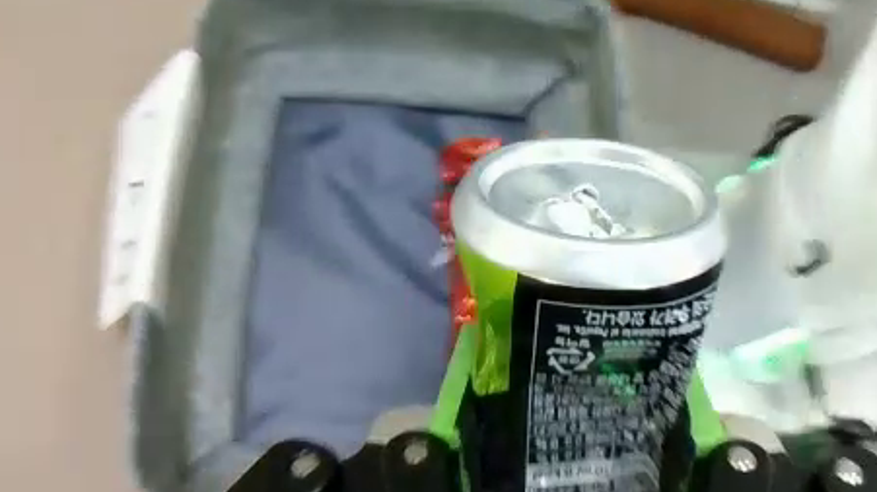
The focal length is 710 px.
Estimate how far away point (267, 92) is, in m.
0.42
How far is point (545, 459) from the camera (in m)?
0.12
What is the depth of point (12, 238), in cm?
35.6
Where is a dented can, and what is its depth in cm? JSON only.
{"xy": [615, 265], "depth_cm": 10.3}
